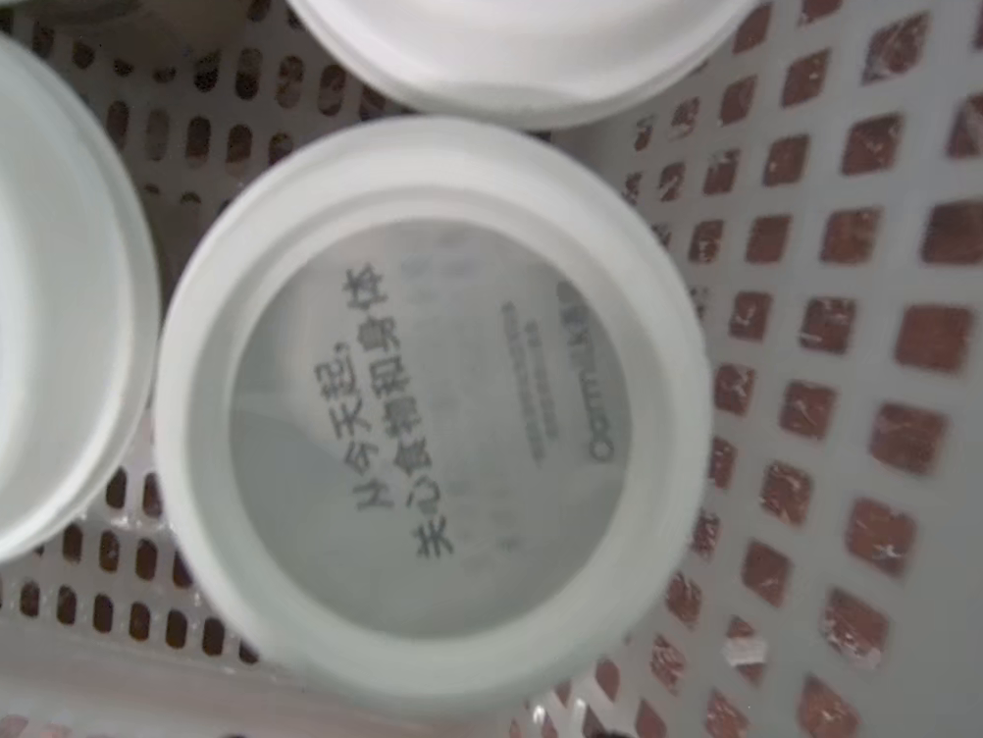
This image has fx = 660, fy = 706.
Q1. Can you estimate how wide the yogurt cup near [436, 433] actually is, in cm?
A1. About 6.6cm across.

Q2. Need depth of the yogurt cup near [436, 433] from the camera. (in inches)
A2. Roughly 3.5in.

